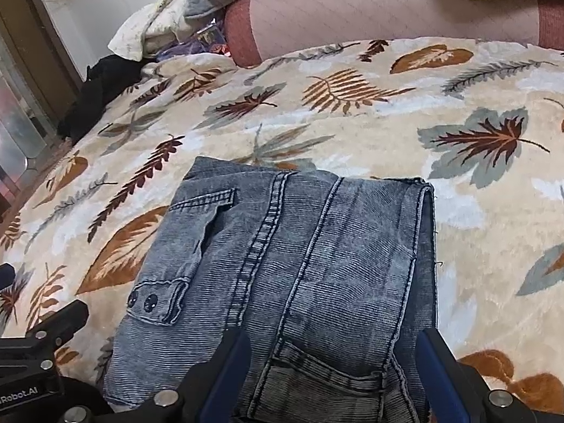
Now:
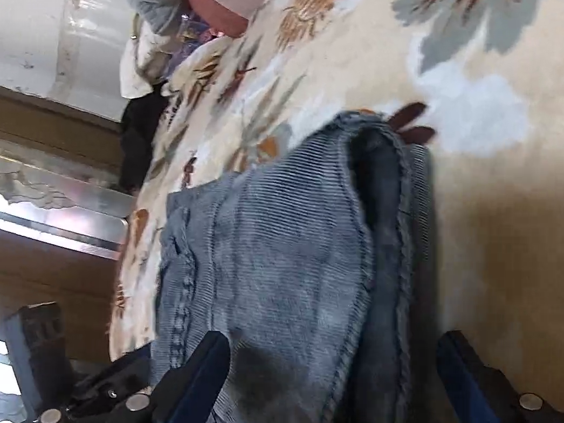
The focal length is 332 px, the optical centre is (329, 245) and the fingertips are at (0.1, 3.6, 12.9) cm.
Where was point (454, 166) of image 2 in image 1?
[442, 229]
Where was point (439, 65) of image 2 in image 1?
[441, 179]
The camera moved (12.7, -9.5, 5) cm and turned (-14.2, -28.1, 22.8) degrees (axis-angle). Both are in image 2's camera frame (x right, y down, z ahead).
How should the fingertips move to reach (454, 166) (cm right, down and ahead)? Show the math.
In image 1: (442, 229)
Lens distortion: small
Corrected for the turn = (442, 229) rotated by (14.2, 28.1, -22.8) degrees = (653, 14)
Disparity in x = 653 - 454 = 199 px
Pixels from centre = 653 - 329 = 324 px
Depth = (focal length × move right - pixels from centre × move ahead) / disparity = (332 × 12.7 - 324 × 5) / 199 = (4216.4 - 1620) / 199 = 2596.4 / 199 = 13.0 cm
Right of the camera ≈ 5.3 cm
Down from the camera ≈ -3.3 cm
Offset = (right, down, depth) - fingertips = (5.3, -3.3, 13.0) - (0.1, 3.6, 12.9) = (5.2, -6.9, 0.1) cm
Would closing now pinch that exact spot? no
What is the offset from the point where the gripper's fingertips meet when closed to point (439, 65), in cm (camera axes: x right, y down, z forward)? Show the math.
In image 1: (441, 179)
Lens distortion: noticeable, but triangulation still works here
Corrected for the turn = (441, 179) rotated by (14.2, 28.1, -22.8) degrees = (628, -60)
Disparity in x = 628 - 439 = 189 px
Pixels from centre = 628 - 329 = 299 px
Depth = (focal length × move right - pixels from centre × move ahead) / disparity = (332 × 12.7 - 299 × 5) / 189 = (4216.4 - 1495) / 189 = 2721.4 / 189 = 14.4 cm
Right of the camera ≈ 5.6 cm
Down from the camera ≈ -9.1 cm
Offset = (right, down, depth) - fingertips = (5.6, -9.1, 14.4) - (0.1, 3.6, 12.9) = (5.5, -12.7, 1.5) cm
Would closing now pinch that exact spot? no
